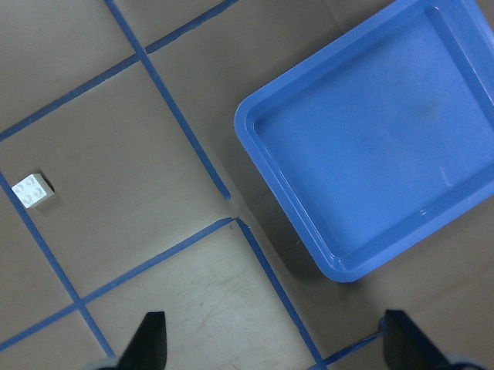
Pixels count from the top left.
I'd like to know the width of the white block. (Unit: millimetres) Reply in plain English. About 40 millimeters across.
